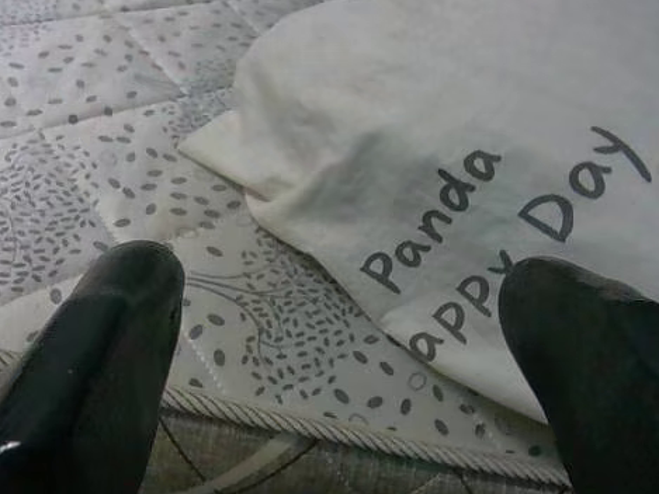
(1) What's the range from the camera to point (391, 396)?
[a] 96.8 cm [b] 43.7 cm [c] 65.1 cm [d] 29.4 cm
Solution: d
(2) Of point (416, 214) and point (236, 132), which lies nearer to the camera?
[a] point (236, 132) [b] point (416, 214)
Solution: b
(3) Compute the depth of point (565, 320) in camera coordinates.
[a] 5.2 cm [b] 8.6 cm [c] 14.2 cm
Solution: b
(4) Checking: how far is point (259, 319) from point (271, 319)?
Solution: 0.7 cm
(5) In the actual world, point (565, 320) is how far from point (401, 282)?
[a] 35.7 cm [b] 21.8 cm [c] 8.2 cm [d] 13.4 cm
Solution: b
(6) Estimate how far from the lens point (271, 319) is.
[a] 16.5 cm [b] 29.8 cm
Solution: b
